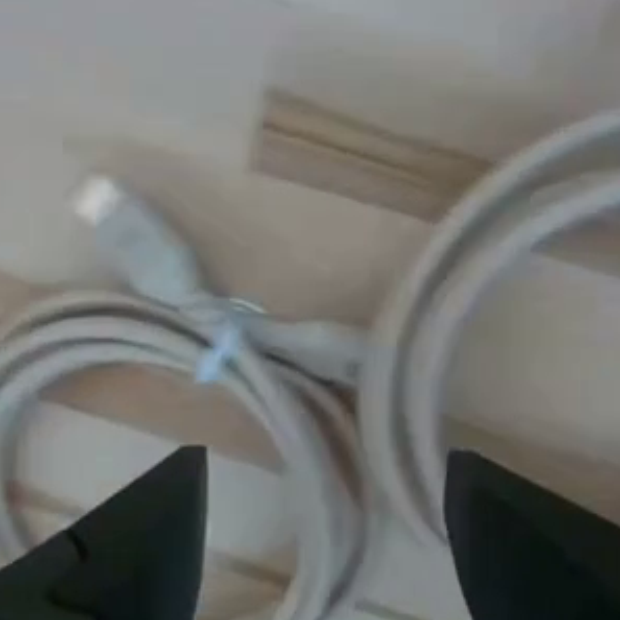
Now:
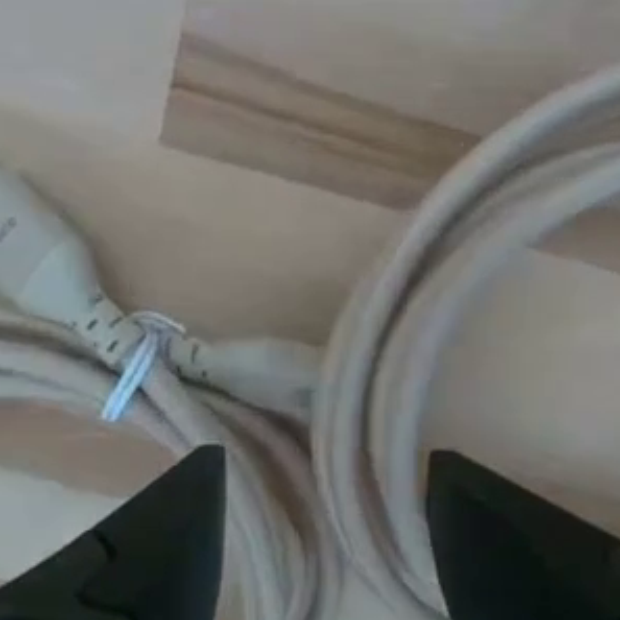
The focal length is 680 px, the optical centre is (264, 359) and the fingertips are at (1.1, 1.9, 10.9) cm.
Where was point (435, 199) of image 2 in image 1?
[456, 215]
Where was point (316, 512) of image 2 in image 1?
[362, 465]
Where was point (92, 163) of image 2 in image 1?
[198, 186]
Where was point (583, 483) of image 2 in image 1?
[589, 451]
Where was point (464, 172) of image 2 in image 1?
[479, 194]
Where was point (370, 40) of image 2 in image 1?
[414, 91]
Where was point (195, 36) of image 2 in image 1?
[282, 91]
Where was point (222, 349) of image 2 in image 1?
[291, 329]
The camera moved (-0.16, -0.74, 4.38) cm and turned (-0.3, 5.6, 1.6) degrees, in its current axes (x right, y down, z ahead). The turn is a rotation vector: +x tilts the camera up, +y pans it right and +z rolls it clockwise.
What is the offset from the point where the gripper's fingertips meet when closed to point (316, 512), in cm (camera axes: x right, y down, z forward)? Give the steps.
Same point in image 1: (362, 465)
Lens distortion: small
Without the rotation = (362, 465) rotated by (0.3, -5.6, -1.6) degrees = (298, 459)
Disparity in y = 459 − 512 = -53 px
Pixels from centre = 459 − 359 = 100 px
Depth = (focal length × move down − pixels from centre × move ahead) / disparity = (680 × (-0.74) − 100 × 4.38) / (-53) = (-503.2 − 438) / (-53) = -941.2 / (-53) = 17.8 cm
Right of the camera = (x − centre x) × depth / focal length = (316 − 264) × 17.8 / 680 = 1.4 cm
Down from the camera = (y − centre y) × depth / focal length = (512 − 359) × 17.8 / 680 = 4.0 cm
Offset = (right, down, depth) − fingertips = (1.4, 4.0, 17.8) − (1.1, 1.9, 10.9) = (0.3, 2.1, 6.9) cm
Would the fingertips close on that exact spot? no
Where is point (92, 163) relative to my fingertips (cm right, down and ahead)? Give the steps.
Same point in image 1: (198, 186)
Lens distortion: small
Without the rotation = (198, 186) rotated by (0.3, -5.6, -1.6) degrees = (125, 182)
Disparity in x = 125 − 92 = 33 px
Pixels from centre = 125 − 264 = -139 px
Depth = (focal length × move right − pixels from centre × move ahead) / disparity = (680 × (-0.16) − (-139) × 4.38) / 33 = (-108.8 − (-608.82)) / 33 = 500.02 / 33 = 15.2 cm
Right of the camera = (x − centre x) × depth / focal length = (92 − 264) × 15.2 / 680 = -3.8 cm
Down from the camera = (y − centre y) × depth / focal length = (163 − 359) × 15.2 / 680 = -4.4 cm
Offset = (right, down, depth) − fingertips = (-3.8, -4.4, 15.2) − (1.1, 1.9, 10.9) = (-4.9, -6.3, 4.3) cm
Would the fingertips close on that exact spot? no
